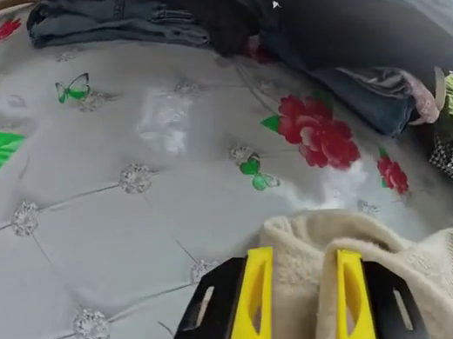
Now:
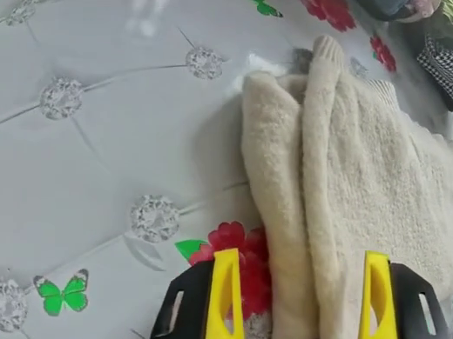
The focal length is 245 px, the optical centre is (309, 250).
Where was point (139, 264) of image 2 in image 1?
out of view
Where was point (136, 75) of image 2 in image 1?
[148, 302]
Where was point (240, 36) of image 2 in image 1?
[238, 231]
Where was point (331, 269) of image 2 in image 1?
out of view
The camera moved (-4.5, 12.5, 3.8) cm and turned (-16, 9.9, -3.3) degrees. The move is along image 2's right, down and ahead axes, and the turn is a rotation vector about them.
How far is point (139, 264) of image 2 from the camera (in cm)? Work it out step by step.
In image 1: out of view, so can't triangulate
Estimated depth ≈ 14.9 cm
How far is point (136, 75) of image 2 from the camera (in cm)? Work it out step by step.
In image 1: (148, 302)
Lens distortion: too large to triangulate
Estimated depth ≈ 13.3 cm
